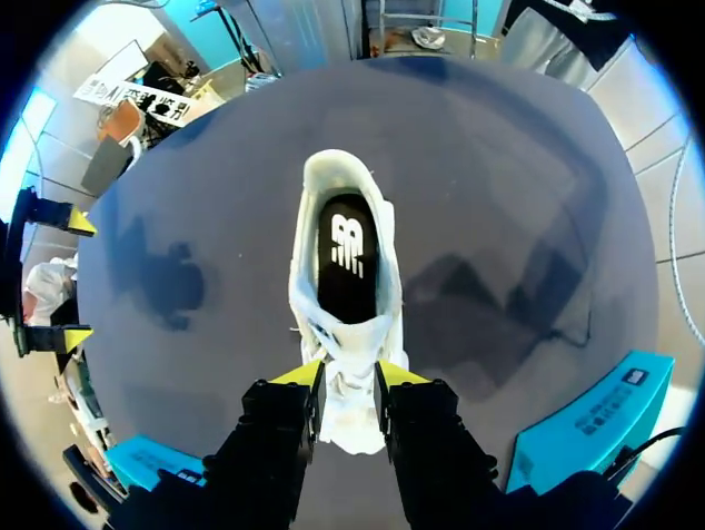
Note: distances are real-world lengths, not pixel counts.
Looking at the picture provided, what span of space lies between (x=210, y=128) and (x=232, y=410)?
0.461 meters

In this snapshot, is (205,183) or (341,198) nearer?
(341,198)

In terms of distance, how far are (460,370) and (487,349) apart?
1.61 inches

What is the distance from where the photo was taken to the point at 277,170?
0.933 feet

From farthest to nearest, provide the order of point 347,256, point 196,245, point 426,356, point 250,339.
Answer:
point 196,245, point 250,339, point 426,356, point 347,256

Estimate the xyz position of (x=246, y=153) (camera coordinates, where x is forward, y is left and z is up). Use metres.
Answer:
(0.294, 0.156, 0.166)

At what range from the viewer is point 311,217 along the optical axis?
0.638 feet

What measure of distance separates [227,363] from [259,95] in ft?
1.413

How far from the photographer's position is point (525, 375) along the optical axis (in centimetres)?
22.1

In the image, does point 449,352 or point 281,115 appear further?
point 281,115

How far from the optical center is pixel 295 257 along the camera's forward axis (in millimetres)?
183

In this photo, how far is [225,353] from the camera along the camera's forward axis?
264mm

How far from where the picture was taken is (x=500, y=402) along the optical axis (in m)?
0.221

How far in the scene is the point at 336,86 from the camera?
0.294 meters

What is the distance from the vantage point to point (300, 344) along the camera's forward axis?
10.08 inches

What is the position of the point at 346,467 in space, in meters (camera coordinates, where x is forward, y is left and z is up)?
(0.230, 0.008, -0.271)

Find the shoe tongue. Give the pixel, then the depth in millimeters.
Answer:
(348,401), 178 millimeters

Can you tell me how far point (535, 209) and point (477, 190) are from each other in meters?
0.096
